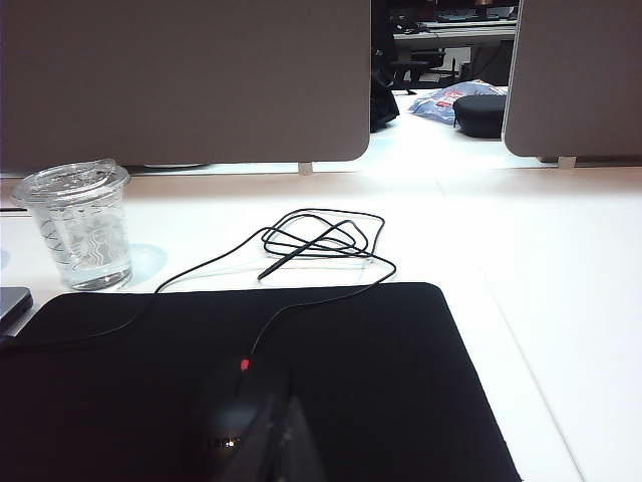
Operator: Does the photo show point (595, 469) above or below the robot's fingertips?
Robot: below
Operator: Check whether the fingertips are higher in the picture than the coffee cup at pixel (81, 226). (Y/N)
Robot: N
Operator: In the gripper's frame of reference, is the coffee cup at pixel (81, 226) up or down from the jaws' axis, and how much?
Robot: 121 mm down
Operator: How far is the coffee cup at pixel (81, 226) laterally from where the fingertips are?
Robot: 214 mm to the left
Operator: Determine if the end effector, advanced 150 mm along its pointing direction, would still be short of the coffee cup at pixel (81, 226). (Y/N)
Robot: Y
